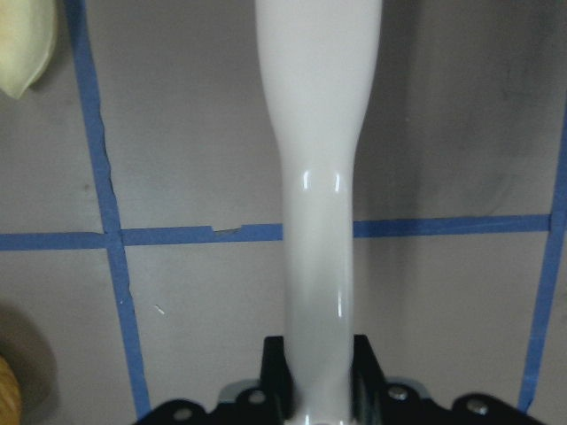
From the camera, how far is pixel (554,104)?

20.6 cm.

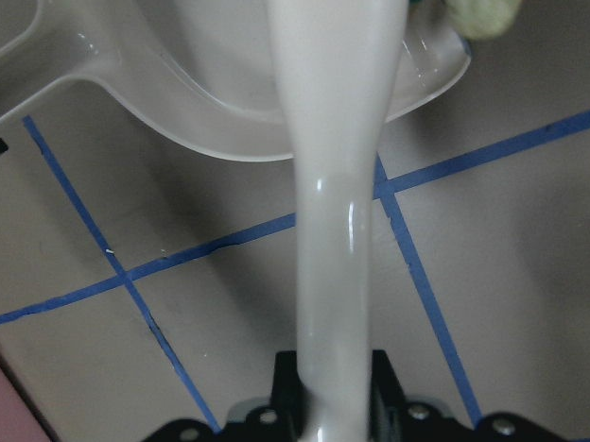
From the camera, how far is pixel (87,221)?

36.9 cm.

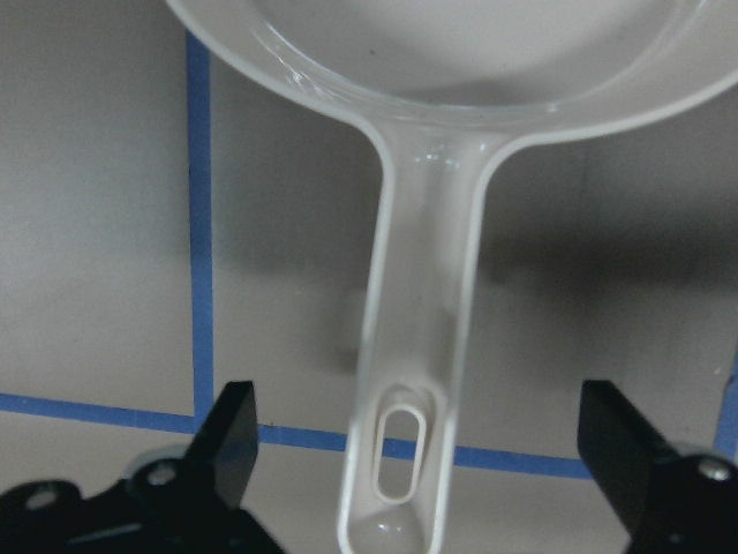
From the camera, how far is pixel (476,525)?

25.6 cm.

